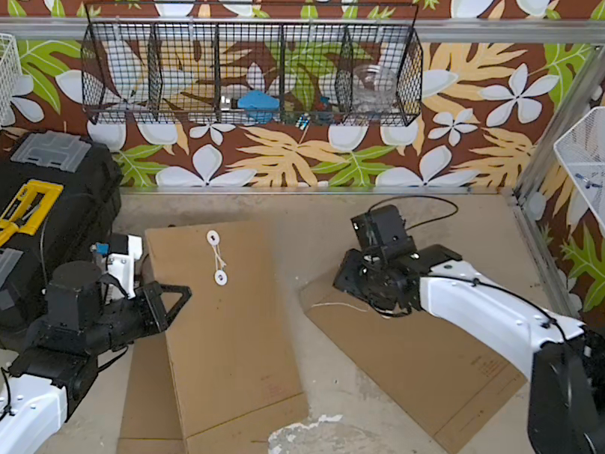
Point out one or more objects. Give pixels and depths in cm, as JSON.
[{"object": "black yellow toolbox", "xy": [8, 274], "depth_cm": 86.6}]
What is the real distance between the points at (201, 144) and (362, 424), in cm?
64.8
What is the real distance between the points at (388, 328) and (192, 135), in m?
0.56
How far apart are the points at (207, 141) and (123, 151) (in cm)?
18.4
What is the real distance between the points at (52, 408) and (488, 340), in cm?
46.1
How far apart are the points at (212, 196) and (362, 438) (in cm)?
60.1
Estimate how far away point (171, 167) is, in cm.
123.8
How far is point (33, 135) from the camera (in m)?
1.08
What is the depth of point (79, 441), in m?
0.88
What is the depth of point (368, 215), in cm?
75.5
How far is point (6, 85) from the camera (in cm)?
91.2
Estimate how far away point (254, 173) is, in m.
1.24
